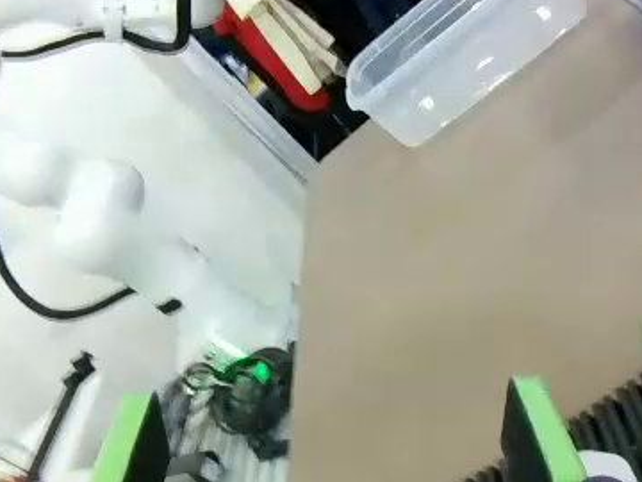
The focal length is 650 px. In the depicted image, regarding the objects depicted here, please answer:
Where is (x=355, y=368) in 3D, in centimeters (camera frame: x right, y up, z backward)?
(3.1, -11.4, -56.6)

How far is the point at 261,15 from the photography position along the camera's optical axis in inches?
75.50

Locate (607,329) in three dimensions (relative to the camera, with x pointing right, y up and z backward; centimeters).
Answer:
(18.1, -5.7, -37.8)

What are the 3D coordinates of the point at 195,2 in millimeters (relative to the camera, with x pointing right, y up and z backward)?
(-176, 331, -843)

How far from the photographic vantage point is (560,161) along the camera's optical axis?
0.549m

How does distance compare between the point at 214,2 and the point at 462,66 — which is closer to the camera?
the point at 462,66

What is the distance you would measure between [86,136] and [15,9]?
1248mm

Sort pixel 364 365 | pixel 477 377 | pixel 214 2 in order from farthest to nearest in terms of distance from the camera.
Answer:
pixel 214 2 > pixel 364 365 > pixel 477 377

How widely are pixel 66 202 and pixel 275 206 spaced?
4.055ft

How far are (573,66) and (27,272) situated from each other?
4.796ft

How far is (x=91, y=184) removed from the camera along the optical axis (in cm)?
93.0

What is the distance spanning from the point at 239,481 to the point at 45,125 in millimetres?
1595

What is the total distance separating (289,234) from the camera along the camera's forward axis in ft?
7.144

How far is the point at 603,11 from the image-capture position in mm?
685

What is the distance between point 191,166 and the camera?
205.8 centimetres

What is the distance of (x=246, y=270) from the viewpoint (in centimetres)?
223.4

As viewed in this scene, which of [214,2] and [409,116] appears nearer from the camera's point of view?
[409,116]

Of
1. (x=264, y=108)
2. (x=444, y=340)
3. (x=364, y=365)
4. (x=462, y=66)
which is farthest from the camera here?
(x=264, y=108)

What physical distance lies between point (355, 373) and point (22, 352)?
1171 mm

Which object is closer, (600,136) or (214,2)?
(600,136)

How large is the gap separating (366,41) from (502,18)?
4.390 feet

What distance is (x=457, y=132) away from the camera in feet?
2.464

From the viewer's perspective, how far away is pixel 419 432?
443 mm
